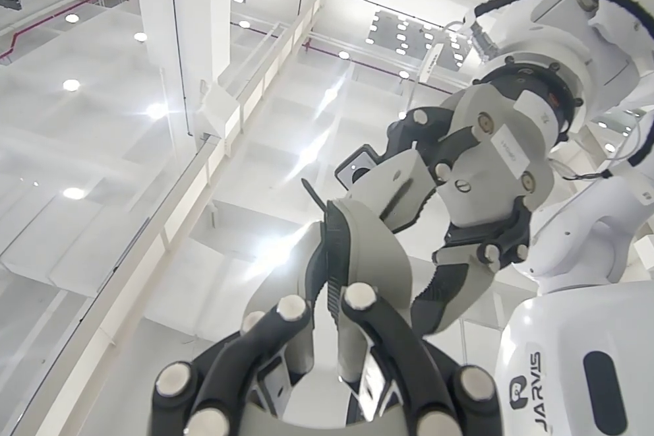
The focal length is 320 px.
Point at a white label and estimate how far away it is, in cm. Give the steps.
Location: (504, 140)
Endpoints: (497, 130), (523, 171)
Apparent size = √((523 - 497)² + (171 - 130)²) = 49 px
Real size ≈ 2.7 cm
Distance from the camera = focal length × real size / apparent size = 320 × 2.7 / 49 = 17.6 cm
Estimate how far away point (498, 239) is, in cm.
17.8
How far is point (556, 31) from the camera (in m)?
0.195
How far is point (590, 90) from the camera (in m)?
0.196
